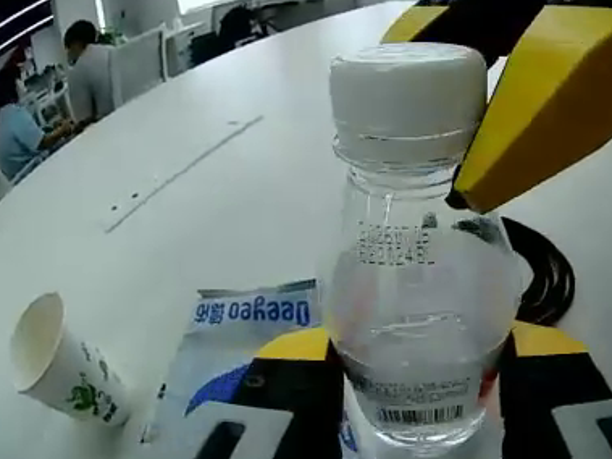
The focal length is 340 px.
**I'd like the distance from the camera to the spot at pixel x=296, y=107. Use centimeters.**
51.4cm

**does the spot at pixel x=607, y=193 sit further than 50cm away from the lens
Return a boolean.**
false

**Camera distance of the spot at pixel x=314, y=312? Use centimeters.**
21.3cm

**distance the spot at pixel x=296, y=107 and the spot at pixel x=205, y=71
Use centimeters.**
52.3cm

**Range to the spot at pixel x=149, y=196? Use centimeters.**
40.9cm

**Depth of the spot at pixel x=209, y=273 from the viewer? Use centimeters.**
28.5cm

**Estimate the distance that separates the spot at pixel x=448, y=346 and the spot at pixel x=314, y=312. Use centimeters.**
14.4cm

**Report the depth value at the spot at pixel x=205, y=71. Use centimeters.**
87.9cm

